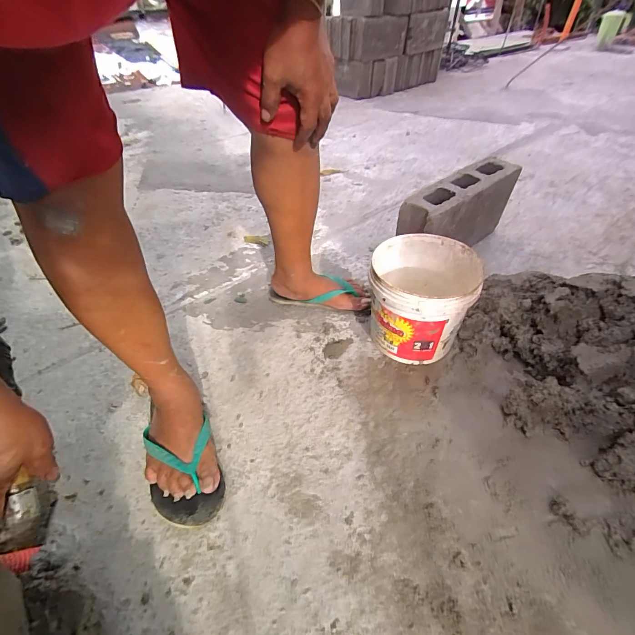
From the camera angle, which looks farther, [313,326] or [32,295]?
[32,295]

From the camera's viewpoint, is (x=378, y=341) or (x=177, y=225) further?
(x=177, y=225)

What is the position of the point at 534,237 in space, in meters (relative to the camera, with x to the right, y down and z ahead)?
(0.656, -0.241, 1.062)

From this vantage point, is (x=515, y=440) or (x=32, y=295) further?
(x=32, y=295)

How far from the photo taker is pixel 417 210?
2.690ft

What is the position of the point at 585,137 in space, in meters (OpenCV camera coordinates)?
(1.344, -0.903, 1.766)

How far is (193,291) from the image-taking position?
0.895 m

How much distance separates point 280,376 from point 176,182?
1.088 meters

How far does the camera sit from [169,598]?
17.74 inches

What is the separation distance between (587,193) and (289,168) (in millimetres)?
1286

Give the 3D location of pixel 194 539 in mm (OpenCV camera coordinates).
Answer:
(-172, 310, 492)

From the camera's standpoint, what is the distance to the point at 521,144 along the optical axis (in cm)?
165.0

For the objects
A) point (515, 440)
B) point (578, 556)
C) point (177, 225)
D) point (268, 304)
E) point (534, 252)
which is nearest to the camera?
point (578, 556)

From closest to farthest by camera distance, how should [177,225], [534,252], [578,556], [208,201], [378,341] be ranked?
[578,556] < [378,341] < [534,252] < [177,225] < [208,201]

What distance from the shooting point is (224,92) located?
51.5cm

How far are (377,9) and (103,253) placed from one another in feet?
8.385

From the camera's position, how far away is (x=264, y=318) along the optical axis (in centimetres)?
82.5

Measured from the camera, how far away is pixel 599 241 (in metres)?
1.067

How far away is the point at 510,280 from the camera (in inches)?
30.74

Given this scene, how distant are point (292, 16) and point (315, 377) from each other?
0.542 metres

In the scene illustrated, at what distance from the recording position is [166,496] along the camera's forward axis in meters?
0.522

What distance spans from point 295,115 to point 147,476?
0.579 meters

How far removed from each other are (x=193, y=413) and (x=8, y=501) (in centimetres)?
23.6
